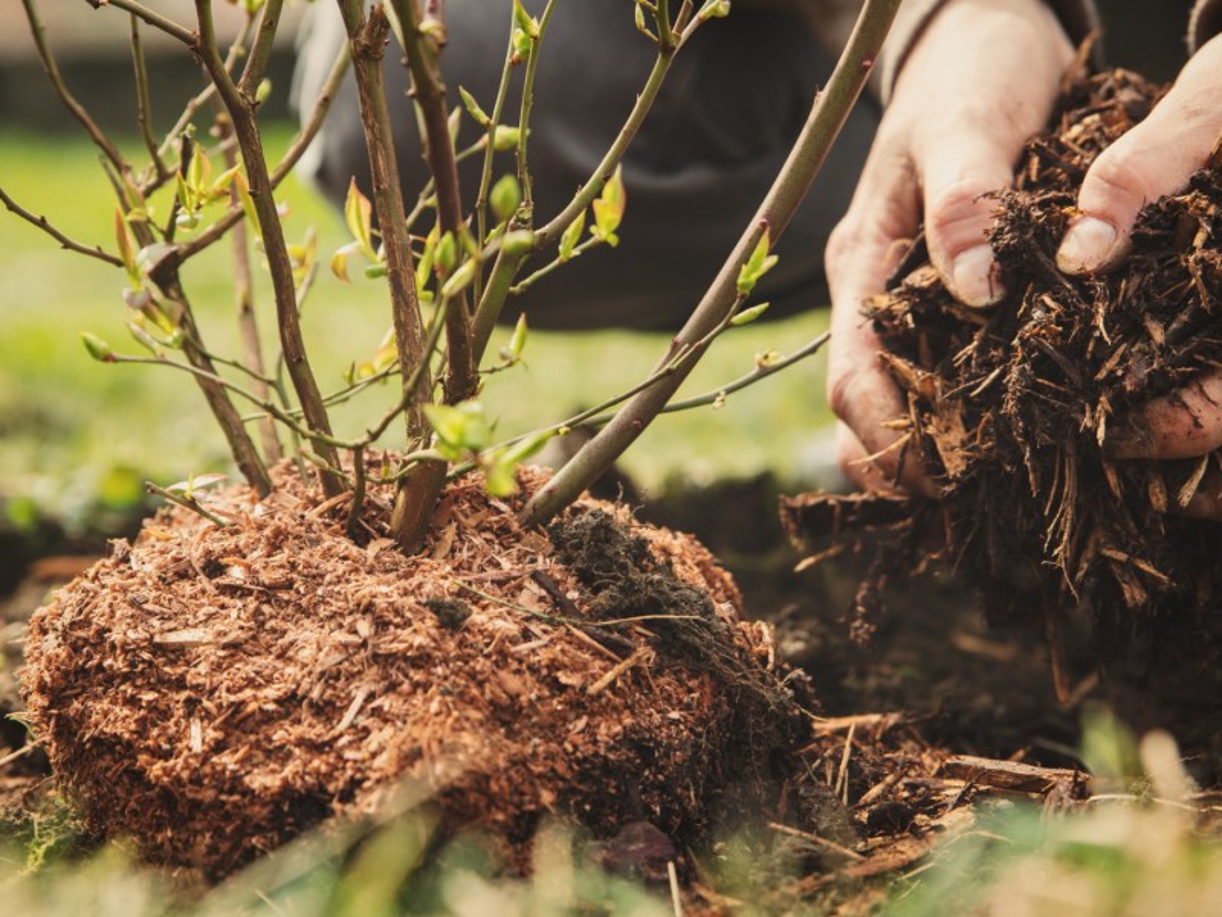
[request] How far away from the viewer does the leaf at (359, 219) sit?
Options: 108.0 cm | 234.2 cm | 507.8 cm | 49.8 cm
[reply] 49.8 cm
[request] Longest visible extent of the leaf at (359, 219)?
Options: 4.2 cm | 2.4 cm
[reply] 2.4 cm
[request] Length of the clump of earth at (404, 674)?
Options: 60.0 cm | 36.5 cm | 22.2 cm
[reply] 22.2 cm
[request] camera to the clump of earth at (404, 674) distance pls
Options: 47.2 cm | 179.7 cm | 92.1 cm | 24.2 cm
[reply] 47.2 cm
